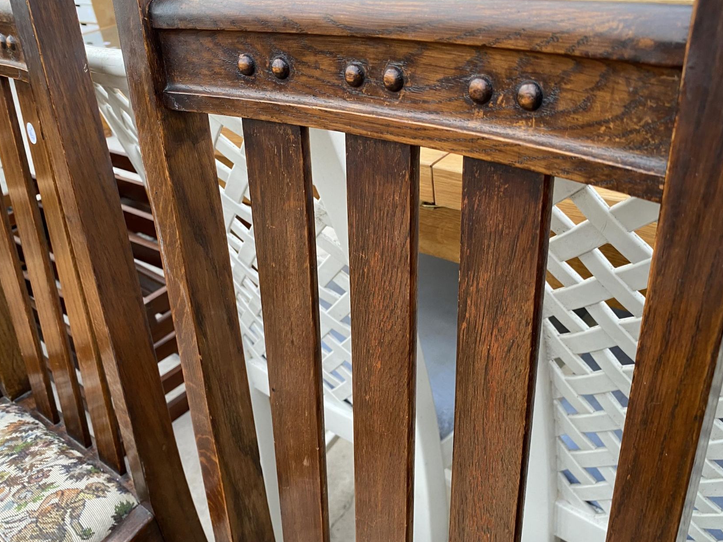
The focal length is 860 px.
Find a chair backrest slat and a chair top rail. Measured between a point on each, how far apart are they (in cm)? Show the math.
Chair backrest slat: pixel (74, 294), depth ≈ 88.3 cm
Chair top rail: pixel (443, 76), depth ≈ 58.9 cm
Offset across the image ≈ 39.1 cm
Depth offset = 88.3 − 58.9 = 29.4 cm
Distance = √(offset across the image² + depth offset²) = √(39.1² + 29.4²) = 48.9 cm
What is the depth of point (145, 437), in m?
0.898
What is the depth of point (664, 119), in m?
0.555
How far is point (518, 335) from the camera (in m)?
0.618
